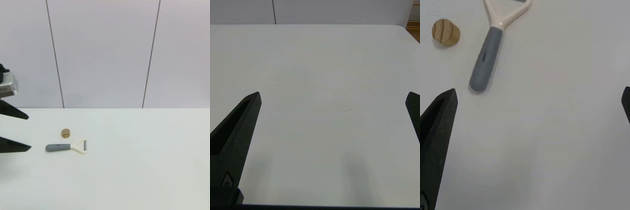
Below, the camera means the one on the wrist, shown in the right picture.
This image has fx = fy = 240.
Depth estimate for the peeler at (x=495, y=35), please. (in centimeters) 30.5 cm
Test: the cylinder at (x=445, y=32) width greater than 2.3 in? No
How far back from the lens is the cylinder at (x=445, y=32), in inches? 12.4 in
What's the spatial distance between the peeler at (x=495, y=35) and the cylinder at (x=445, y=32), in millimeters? 69 mm
